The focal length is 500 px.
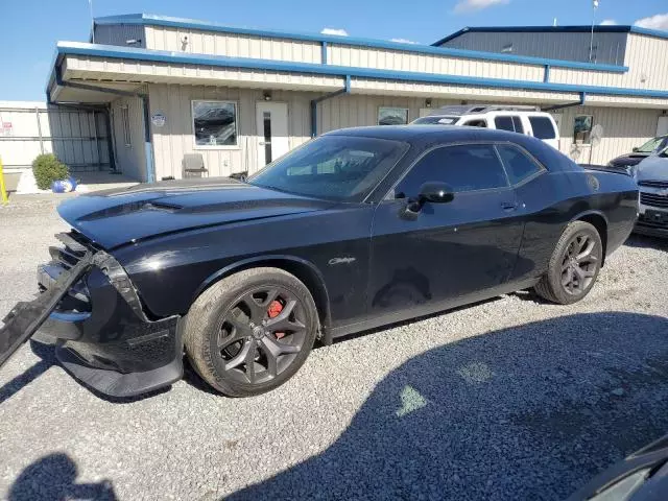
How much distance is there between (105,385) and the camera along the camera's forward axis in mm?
2695

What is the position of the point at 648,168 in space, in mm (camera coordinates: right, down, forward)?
(4686, -1220, 7398)

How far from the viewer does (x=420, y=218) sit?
3.51 metres

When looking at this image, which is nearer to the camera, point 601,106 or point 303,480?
point 303,480

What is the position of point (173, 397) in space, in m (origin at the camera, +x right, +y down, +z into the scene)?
(-0.98, 0.90, 3.05)

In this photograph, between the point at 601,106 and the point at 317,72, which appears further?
the point at 601,106

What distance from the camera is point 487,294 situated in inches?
162

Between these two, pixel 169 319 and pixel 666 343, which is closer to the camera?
pixel 169 319

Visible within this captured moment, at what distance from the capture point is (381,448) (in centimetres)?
258

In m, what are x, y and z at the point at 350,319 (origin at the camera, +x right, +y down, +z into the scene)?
(0.11, 0.47, 3.36)

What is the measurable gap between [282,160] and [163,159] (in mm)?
8899

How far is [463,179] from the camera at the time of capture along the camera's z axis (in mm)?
3910

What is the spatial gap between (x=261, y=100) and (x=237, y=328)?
37.9 feet

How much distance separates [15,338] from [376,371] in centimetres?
213

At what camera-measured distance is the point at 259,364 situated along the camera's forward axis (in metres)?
3.12

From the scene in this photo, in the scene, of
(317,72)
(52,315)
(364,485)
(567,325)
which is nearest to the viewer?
(364,485)

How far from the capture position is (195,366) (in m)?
2.87

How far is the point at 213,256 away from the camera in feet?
9.08

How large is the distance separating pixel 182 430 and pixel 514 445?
1788 millimetres

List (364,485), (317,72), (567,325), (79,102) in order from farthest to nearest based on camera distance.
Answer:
(79,102) → (317,72) → (567,325) → (364,485)

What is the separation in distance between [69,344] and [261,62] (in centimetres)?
1001

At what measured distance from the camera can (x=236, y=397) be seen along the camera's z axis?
9.90 ft

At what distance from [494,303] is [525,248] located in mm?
756
